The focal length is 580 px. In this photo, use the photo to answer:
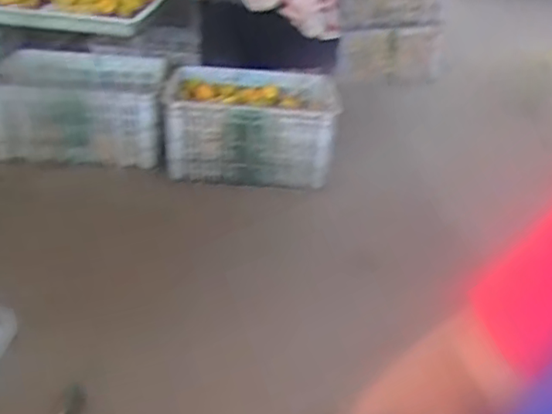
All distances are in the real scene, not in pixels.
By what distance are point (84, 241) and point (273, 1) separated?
3.641 ft

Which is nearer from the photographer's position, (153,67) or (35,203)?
(35,203)

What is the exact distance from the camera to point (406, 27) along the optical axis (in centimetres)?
265.6

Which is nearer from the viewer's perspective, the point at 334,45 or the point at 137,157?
the point at 137,157

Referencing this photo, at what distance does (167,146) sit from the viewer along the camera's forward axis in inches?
70.54

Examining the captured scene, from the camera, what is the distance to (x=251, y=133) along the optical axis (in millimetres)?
1747

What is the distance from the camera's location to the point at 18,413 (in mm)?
998

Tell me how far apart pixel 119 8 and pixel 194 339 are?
3.757 feet

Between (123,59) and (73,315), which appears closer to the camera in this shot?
(73,315)

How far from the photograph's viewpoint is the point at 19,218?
1418 millimetres

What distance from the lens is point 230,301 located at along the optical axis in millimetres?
1835

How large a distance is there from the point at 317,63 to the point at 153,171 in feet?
2.475

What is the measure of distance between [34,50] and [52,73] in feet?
0.293

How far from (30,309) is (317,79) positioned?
1.187 meters

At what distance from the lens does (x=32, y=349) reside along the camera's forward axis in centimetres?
155.6

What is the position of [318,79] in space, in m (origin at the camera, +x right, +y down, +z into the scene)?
(0.152, -0.449, 2.035)

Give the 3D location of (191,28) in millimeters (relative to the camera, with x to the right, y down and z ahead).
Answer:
(-366, -770, 2489)

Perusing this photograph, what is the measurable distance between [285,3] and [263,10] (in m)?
0.092

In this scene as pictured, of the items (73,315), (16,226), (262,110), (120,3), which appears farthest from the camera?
(120,3)

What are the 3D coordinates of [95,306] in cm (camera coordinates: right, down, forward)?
(-52.3, 28.8, 166.8)

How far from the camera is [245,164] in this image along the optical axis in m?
1.778

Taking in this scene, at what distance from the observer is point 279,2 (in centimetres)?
211.8

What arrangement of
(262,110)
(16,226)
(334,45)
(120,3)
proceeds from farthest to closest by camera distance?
(334,45) → (120,3) → (262,110) → (16,226)
